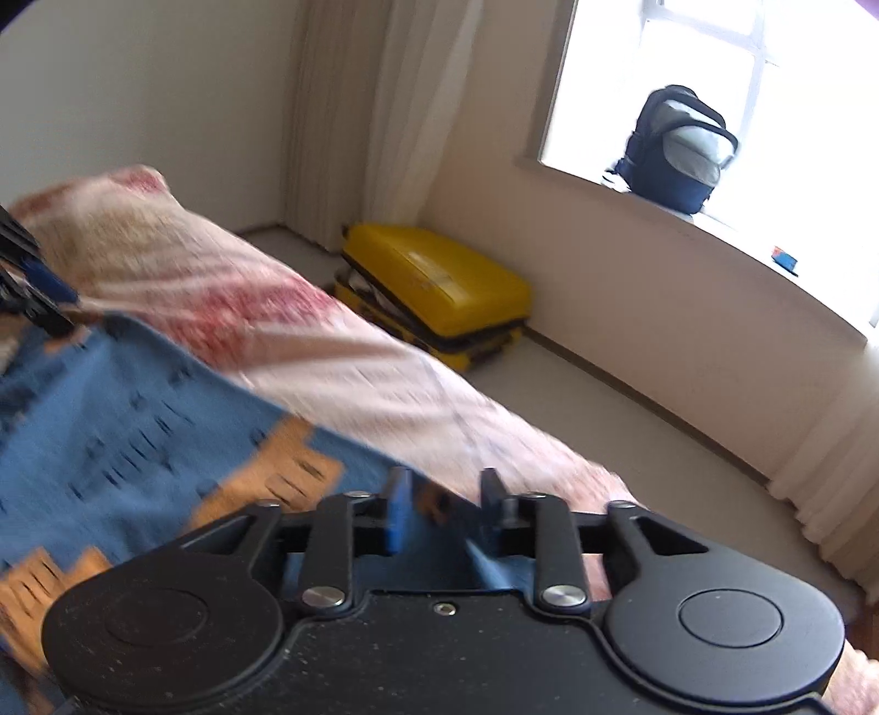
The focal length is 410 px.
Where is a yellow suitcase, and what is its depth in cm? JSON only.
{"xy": [428, 289], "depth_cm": 118.4}
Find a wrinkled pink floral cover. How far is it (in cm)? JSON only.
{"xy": [117, 237], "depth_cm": 29.0}
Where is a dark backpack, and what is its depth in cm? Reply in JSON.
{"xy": [679, 147], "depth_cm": 97.6}
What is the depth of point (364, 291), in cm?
138.3
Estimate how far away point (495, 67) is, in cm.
113.7
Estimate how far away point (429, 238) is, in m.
1.46
